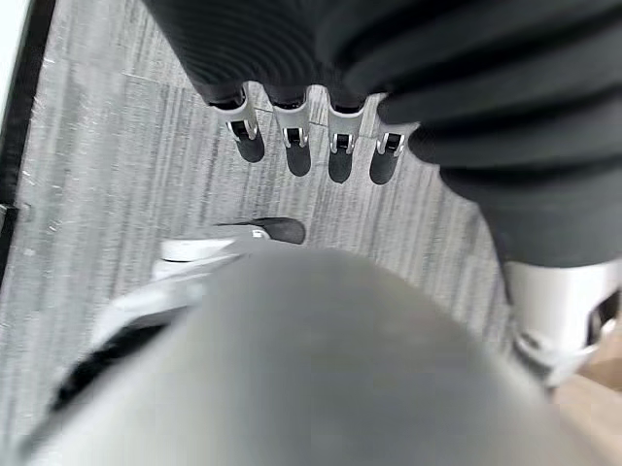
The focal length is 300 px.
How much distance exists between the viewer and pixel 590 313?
0.071m

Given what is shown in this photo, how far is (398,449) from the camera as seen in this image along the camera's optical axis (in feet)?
0.167

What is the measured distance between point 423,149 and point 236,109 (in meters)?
0.098

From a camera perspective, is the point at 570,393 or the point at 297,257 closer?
the point at 297,257

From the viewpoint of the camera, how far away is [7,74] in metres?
0.428

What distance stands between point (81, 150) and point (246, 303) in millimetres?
543

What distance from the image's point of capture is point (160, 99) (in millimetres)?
502

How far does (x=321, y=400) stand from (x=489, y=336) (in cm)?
60.7

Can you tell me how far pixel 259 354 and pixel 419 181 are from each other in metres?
0.517

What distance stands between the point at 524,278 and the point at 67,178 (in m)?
0.635

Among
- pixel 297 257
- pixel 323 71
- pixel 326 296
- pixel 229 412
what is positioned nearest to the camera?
pixel 323 71

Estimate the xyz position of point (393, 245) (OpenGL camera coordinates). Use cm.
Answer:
(13.7, 1.0, -55.0)

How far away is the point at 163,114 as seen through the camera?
1.651 feet

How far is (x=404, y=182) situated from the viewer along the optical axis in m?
0.545

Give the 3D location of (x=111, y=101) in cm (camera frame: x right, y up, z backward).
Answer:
(-33.4, 24.2, -49.6)

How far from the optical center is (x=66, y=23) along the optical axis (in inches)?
18.95

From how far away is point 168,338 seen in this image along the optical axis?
11.4 cm

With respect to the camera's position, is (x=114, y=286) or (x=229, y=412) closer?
(x=229, y=412)

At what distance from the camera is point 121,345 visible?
0.116m

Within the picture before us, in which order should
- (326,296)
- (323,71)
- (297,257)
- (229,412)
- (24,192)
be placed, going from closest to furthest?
(323,71)
(229,412)
(326,296)
(297,257)
(24,192)

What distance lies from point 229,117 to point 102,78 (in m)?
0.515

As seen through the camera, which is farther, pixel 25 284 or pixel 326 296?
pixel 25 284

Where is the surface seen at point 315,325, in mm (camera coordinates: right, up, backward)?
(-1, -27, -111)
